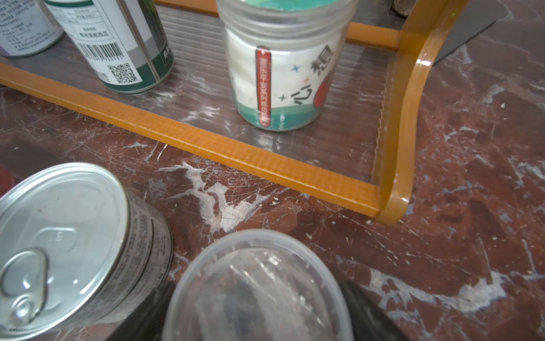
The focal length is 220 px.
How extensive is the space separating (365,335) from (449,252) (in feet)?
0.409

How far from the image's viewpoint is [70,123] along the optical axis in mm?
200

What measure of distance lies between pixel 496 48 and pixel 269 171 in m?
0.295

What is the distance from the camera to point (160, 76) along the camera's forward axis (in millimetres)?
201

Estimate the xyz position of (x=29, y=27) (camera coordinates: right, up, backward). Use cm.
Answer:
(-25.3, 13.9, -20.4)

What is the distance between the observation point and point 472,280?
0.155 metres

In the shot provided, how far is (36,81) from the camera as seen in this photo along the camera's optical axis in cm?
19.1

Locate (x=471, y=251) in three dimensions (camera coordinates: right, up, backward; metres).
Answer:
(0.136, -0.051, -0.163)

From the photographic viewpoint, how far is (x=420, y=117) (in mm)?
213

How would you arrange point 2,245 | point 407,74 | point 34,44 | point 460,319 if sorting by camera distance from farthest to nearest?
point 34,44
point 407,74
point 460,319
point 2,245

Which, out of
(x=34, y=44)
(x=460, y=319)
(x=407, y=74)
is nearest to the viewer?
(x=460, y=319)

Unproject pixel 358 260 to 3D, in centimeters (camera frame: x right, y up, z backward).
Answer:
(5.8, -5.7, -15.7)

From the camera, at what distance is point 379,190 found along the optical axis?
15.5 centimetres

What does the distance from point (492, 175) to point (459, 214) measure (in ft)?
0.158

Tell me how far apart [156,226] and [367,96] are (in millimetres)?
211

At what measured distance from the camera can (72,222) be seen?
10.3cm

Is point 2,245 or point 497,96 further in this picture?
point 497,96

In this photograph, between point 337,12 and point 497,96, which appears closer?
point 337,12

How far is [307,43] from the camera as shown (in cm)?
11.7

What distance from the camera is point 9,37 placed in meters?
0.198

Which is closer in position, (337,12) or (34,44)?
(337,12)

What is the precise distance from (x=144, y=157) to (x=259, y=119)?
0.354 ft

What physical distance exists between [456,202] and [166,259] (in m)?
0.215
